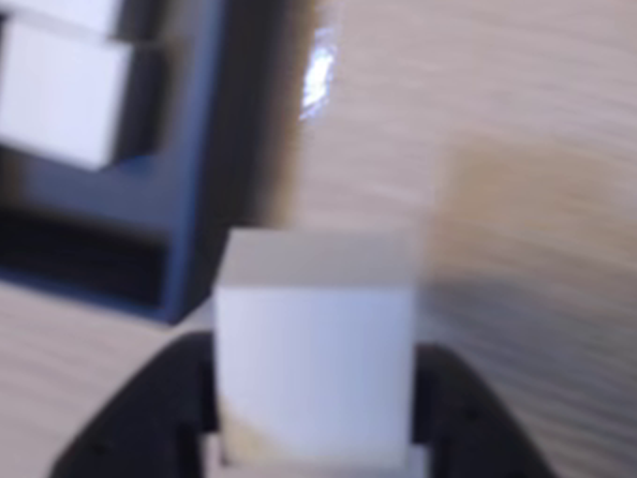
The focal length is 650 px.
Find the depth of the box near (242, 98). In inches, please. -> 5.4 in
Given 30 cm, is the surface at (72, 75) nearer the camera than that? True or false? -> True
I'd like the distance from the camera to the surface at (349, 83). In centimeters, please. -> 15.2 cm
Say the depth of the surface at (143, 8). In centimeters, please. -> 14.5 cm
